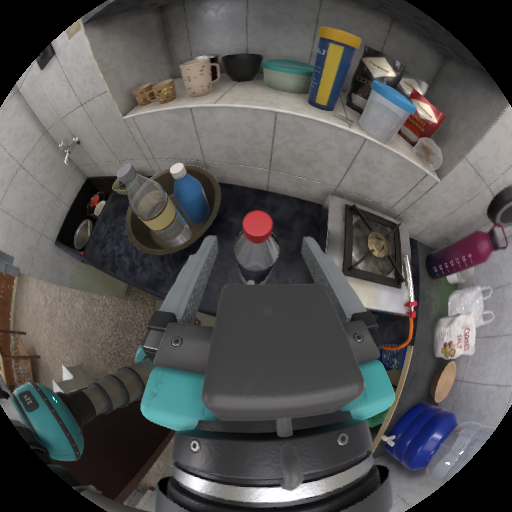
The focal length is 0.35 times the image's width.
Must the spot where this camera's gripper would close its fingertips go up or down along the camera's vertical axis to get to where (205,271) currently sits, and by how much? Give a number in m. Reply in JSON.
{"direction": "down", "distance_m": 0.022}

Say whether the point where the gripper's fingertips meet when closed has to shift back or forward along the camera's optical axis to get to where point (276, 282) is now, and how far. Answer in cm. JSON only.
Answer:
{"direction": "forward", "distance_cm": 29.9}

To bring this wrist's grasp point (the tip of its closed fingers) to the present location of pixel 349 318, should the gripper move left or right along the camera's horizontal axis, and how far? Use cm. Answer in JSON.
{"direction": "right", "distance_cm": 4.3}

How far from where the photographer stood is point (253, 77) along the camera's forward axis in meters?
0.332

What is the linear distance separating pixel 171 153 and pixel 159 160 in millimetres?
75

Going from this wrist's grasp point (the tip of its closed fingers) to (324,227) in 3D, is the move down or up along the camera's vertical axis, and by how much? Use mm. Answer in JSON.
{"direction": "up", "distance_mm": 65}

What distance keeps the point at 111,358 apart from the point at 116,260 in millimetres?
1323

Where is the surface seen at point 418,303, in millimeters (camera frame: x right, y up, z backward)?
(597, -175, -446)

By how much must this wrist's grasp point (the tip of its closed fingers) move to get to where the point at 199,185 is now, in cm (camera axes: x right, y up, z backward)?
(-14.3, 16.2, -23.3)

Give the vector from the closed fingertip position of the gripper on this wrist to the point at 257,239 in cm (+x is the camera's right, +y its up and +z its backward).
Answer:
(-0.2, 0.7, -2.9)

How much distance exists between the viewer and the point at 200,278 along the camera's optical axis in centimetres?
10.9

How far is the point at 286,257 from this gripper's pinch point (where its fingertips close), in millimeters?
330

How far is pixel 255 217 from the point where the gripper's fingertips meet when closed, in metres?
0.042

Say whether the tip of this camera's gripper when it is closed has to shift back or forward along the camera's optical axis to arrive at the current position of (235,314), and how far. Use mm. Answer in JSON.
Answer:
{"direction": "back", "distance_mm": 128}

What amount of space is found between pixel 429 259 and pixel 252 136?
2.514 feet

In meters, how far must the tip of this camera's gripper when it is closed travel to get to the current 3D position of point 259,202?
0.403

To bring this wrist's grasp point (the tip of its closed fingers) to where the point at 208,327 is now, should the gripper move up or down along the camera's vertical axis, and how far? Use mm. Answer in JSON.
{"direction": "down", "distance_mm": 38}

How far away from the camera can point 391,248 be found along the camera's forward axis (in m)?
0.409

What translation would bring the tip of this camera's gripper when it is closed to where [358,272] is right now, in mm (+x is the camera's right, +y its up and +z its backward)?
(244, -51, -214)

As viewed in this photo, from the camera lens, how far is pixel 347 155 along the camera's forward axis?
336 mm
